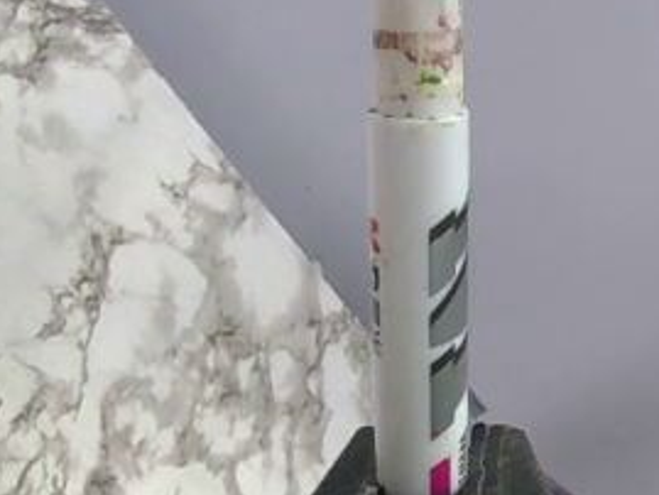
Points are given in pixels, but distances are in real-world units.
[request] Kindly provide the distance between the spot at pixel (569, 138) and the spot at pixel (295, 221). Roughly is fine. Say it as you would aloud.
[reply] nineteen centimetres
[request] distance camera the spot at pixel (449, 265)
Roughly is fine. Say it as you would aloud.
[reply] ten centimetres
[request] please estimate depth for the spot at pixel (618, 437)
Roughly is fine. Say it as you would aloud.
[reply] seventy-seven centimetres
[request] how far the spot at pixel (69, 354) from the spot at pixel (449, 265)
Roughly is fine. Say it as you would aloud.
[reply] thirty-four centimetres
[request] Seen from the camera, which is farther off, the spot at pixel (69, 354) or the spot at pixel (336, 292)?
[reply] the spot at pixel (336, 292)
